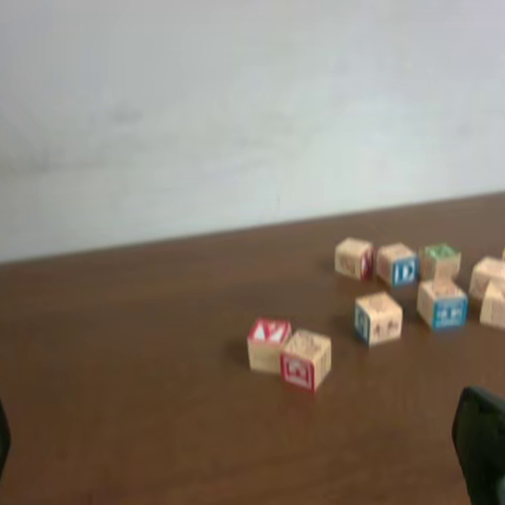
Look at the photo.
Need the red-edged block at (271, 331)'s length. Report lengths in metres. ~0.044 m
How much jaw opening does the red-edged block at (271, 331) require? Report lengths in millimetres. ~29 mm
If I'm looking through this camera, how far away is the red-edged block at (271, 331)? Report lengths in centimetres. ~37.6 cm
